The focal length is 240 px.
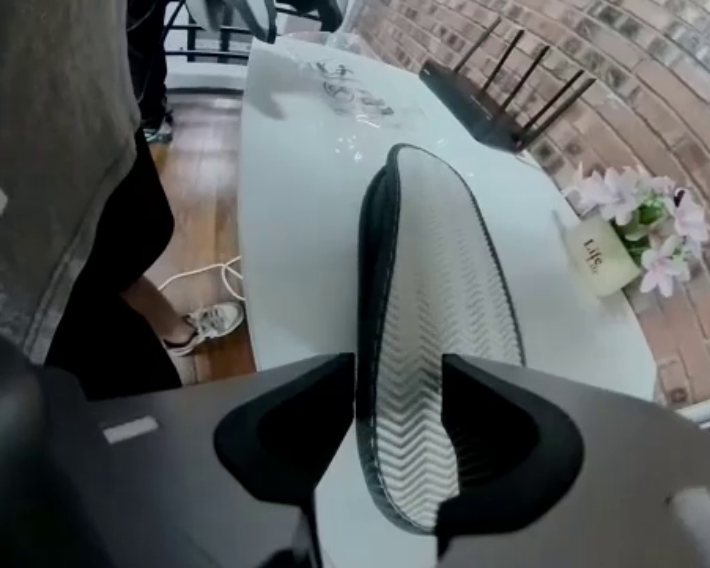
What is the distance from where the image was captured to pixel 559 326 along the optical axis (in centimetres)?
20.4

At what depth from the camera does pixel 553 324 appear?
0.202 metres

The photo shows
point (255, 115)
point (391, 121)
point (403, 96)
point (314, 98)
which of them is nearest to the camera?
point (255, 115)

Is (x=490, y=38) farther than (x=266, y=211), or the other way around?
(x=490, y=38)

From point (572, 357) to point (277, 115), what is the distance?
398 mm

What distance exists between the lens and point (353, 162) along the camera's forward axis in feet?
0.665

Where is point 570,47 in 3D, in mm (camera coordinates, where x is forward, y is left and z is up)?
(232, -473, 521)

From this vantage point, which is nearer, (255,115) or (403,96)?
(255,115)

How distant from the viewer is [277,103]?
20.7 cm

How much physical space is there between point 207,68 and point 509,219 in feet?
6.991

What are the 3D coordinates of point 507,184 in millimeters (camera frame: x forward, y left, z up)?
(296, -233, 148)

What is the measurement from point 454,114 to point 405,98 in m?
0.111

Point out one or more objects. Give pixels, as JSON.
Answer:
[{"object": "pale zigzag sole", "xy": [433, 317]}]

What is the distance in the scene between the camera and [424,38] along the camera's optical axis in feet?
1.994

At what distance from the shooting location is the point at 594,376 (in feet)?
0.623

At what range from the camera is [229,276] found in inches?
36.03

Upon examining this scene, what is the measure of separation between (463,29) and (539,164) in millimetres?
567

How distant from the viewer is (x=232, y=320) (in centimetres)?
84.9
